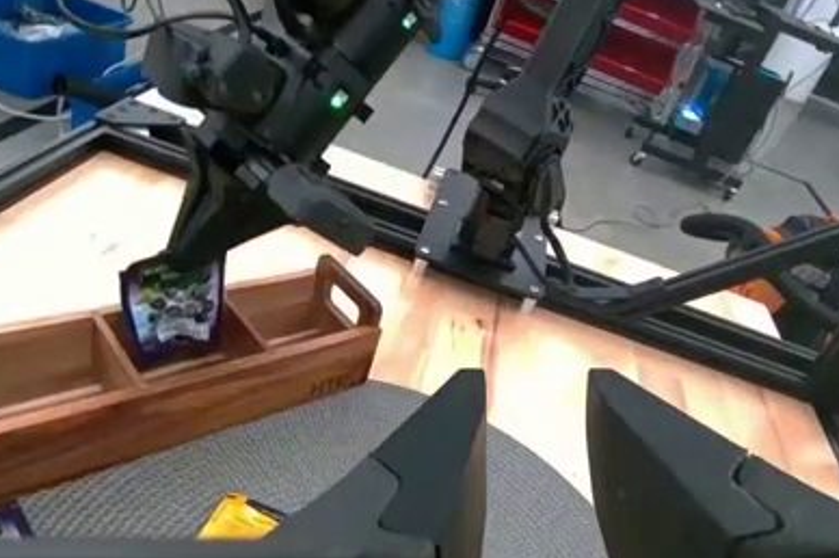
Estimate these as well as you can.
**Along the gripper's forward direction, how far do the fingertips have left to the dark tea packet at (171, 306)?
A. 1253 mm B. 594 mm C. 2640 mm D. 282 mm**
D.

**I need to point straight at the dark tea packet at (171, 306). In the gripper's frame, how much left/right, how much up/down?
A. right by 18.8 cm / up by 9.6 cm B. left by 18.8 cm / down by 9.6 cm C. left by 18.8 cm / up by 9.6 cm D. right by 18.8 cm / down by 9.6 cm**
B.

